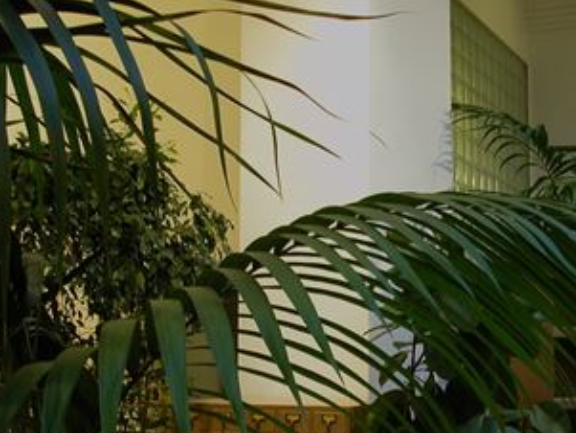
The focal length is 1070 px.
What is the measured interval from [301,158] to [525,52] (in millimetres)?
3884

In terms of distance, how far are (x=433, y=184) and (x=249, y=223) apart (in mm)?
934

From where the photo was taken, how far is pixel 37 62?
84 cm

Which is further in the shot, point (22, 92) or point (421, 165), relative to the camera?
point (421, 165)

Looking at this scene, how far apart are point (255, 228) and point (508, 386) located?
11.5ft

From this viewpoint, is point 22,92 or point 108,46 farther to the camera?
point 108,46

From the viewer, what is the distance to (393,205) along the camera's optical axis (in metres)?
1.18

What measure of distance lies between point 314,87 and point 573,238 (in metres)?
3.52

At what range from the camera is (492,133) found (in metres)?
6.83

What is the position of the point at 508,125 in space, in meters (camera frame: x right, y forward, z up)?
(1.26, 6.15, 0.52)

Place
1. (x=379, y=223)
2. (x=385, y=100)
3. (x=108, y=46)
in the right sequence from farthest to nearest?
(x=108, y=46), (x=385, y=100), (x=379, y=223)

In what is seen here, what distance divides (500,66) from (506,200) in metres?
6.36

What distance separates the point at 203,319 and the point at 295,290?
0.09m

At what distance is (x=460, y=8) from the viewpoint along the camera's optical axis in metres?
6.59

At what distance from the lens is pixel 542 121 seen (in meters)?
7.90

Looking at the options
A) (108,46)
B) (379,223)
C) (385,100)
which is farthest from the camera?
(108,46)

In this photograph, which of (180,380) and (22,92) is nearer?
(180,380)

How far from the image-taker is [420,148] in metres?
4.94

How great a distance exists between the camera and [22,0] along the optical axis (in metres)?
0.93

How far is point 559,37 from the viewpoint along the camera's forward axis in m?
7.88

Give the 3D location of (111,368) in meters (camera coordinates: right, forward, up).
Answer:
(-0.13, 0.80, -0.11)

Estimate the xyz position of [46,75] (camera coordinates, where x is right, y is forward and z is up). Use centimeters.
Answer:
(-18, 85, 11)

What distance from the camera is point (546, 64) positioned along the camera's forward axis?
7.92m
